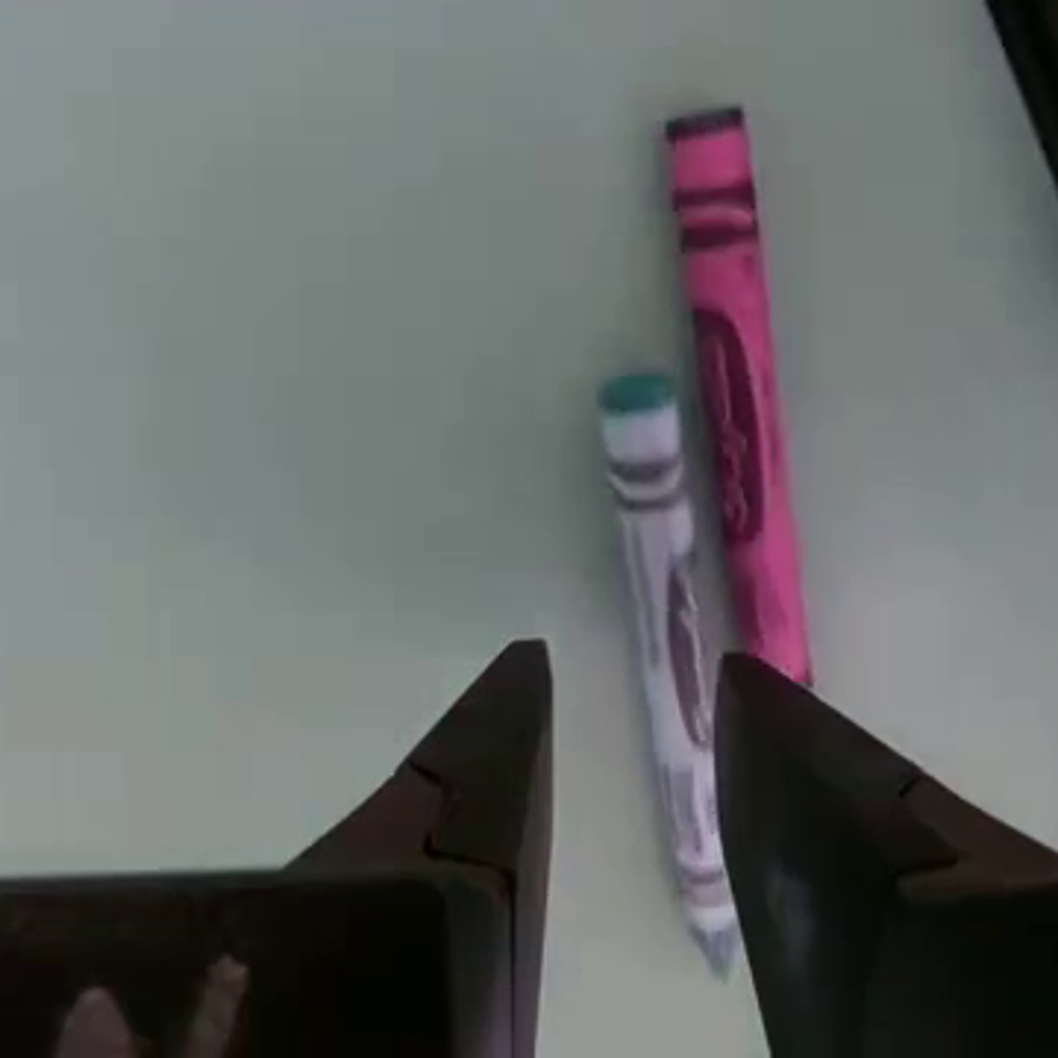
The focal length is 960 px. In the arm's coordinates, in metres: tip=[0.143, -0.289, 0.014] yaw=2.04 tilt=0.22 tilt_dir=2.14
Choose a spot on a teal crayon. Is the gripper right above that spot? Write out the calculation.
Teal crayon: at (665, 668)
Where the gripper would land: (585, 610)
Gap right in the image ~ 0.010 m
Gap up in the image ~ -0.007 m
Image right, in the arm's axes = (cos(yaw), sin(yaw)) = (cos(2.04), sin(2.04)) = (-0.452, 0.892)
Image up, in the arm's axes = (-sin(yaw), cos(yaw)) = (-0.892, -0.452)
Move = gap right * image right + gap up * image up = 0.010 * (-0.452, 0.892) + (-0.007) * (-0.892, -0.452) = (0.002, 0.012) m
Target = tip + move = (0.143, -0.289) + (0.002, 0.012) = (0.145, -0.277) m
Distance to move = sqrt(0.002**2 + 0.012**2) = 0.012 m
Lined up (within 0.02 m)? 0.012 < 0.02, so yes
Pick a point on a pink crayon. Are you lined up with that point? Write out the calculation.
Pink crayon: at (730, 383)
Where the gripper would land: (585, 610)
Gap right in the image ~ 0.016 m
Gap up in the image ~ 0.032 m
Image right, in the arm's axes = (cos(yaw), sin(yaw)) = (cos(2.04), sin(2.04)) = (-0.452, 0.892)
Image up, in the arm's axes = (-sin(yaw), cos(yaw)) = (-0.892, -0.452)
Move = gap right * image right + gap up * image up = 0.016 * (-0.452, 0.892) + 0.032 * (-0.892, -0.452) = (-0.036, 0.000) m
Target = tip + move = (0.143, -0.289) + (-0.036, 0.000) = (0.107, -0.289) m
Distance to move = sqrt((-0.036)**2 + 0.000**2) = 0.036 m
Lined up (within 0.02 m)? 0.036 >= 0.02, so no
